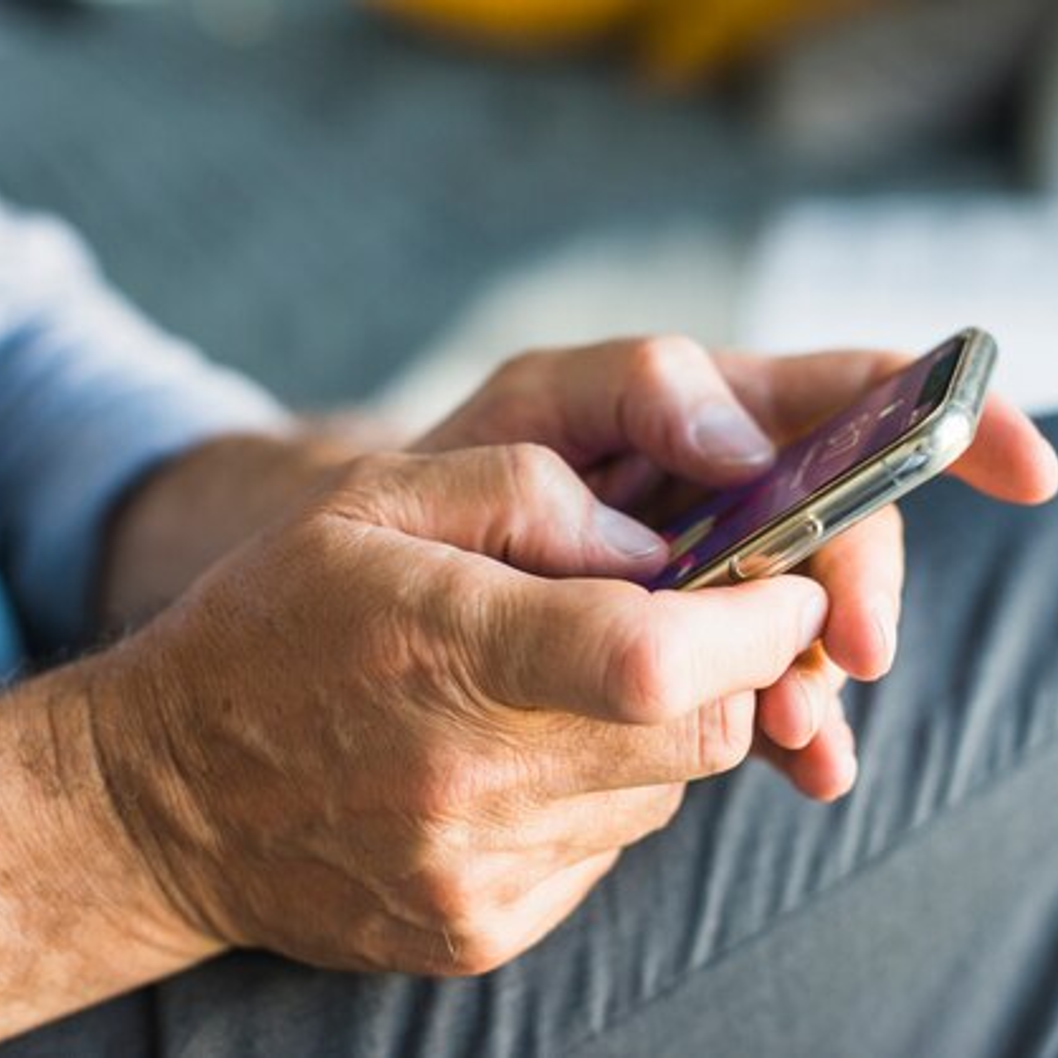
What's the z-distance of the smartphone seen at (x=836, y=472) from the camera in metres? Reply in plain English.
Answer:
The distance from the camera to the smartphone seen at (x=836, y=472) is 0.517m.
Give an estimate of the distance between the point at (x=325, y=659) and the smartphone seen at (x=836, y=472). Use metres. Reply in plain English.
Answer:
The actual distance between the point at (x=325, y=659) and the smartphone seen at (x=836, y=472) is close to 0.117m.
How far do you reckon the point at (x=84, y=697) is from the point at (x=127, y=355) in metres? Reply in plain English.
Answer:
Measured in 3D, the distance from the point at (x=84, y=697) to the point at (x=127, y=355) is 0.211m.
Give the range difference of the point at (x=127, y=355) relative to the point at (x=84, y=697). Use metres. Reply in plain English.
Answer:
Along the optical axis, the point at (x=127, y=355) is offset behind the point at (x=84, y=697) by 0.189m.
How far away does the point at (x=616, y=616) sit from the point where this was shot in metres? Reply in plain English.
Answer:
From where the picture was taken, the point at (x=616, y=616) is about 0.497m away.
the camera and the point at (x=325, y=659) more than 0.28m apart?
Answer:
yes
